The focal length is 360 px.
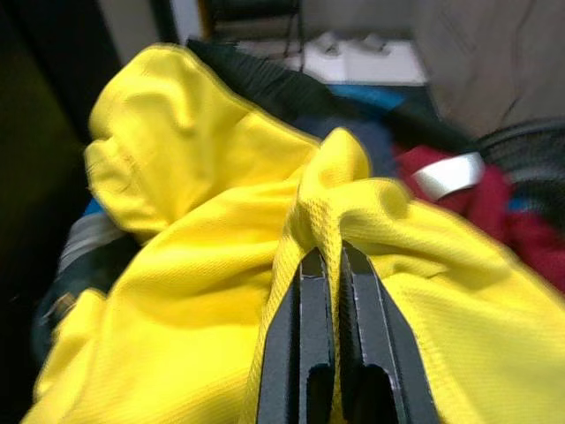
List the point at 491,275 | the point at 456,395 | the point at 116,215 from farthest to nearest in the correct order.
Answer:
the point at 116,215 > the point at 491,275 > the point at 456,395

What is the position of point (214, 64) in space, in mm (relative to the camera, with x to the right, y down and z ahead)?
(-47, -97, 239)

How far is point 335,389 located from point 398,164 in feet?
0.602

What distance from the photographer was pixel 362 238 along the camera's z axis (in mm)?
115

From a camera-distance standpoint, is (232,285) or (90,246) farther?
(90,246)

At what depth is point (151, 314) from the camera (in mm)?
140

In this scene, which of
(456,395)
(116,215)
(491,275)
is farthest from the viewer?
(116,215)

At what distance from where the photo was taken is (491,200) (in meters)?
0.221

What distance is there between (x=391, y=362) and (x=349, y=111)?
0.206 meters

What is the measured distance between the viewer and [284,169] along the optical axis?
8.63 inches

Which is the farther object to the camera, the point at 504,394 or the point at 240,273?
the point at 240,273

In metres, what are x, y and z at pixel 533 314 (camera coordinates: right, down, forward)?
(0.087, 0.037, 0.126)

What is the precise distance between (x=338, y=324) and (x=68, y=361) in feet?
0.376

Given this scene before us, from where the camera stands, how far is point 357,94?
0.827 ft

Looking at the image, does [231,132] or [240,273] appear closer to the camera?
[240,273]

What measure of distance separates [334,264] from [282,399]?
38 mm

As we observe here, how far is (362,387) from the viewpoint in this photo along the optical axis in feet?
0.239

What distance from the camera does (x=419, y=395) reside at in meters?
0.065

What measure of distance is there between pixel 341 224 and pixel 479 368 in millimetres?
59

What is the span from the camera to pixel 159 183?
211 millimetres

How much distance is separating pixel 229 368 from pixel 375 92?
214mm

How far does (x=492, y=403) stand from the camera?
0.102m

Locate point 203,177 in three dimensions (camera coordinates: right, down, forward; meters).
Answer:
(-0.050, -0.020, 0.220)
